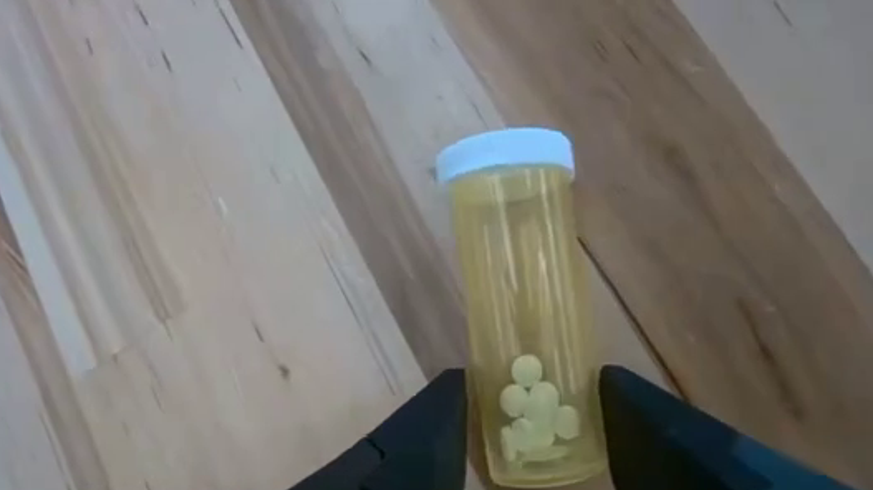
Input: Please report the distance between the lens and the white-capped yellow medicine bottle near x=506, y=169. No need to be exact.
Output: 10 centimeters, roughly.
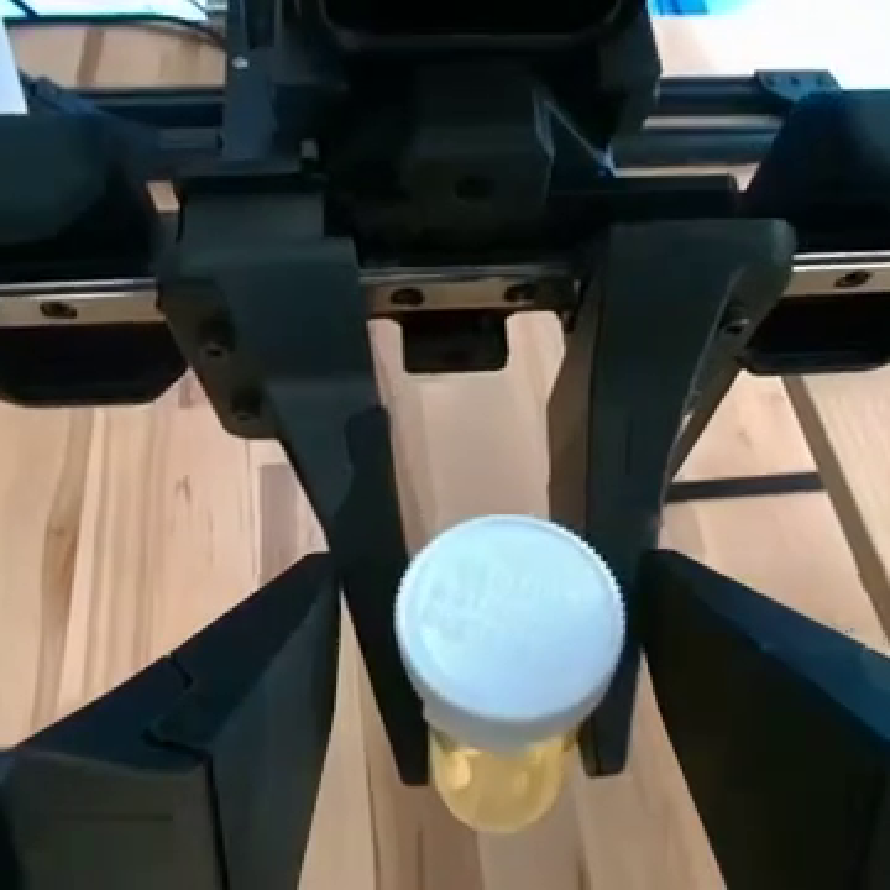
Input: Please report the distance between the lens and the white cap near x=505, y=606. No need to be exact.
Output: 9 centimeters, roughly.
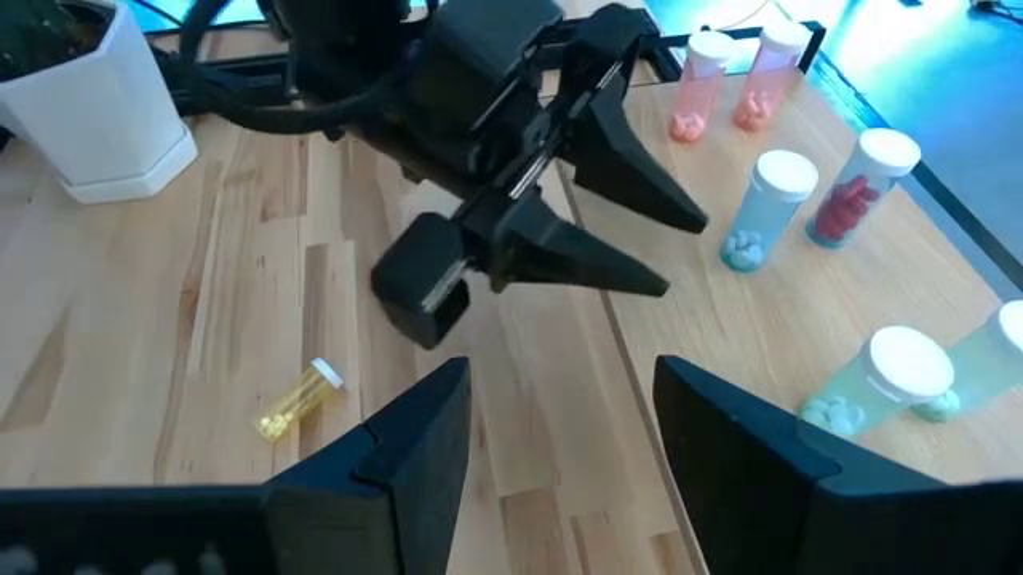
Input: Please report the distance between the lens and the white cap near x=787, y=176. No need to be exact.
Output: 23 centimeters, roughly.
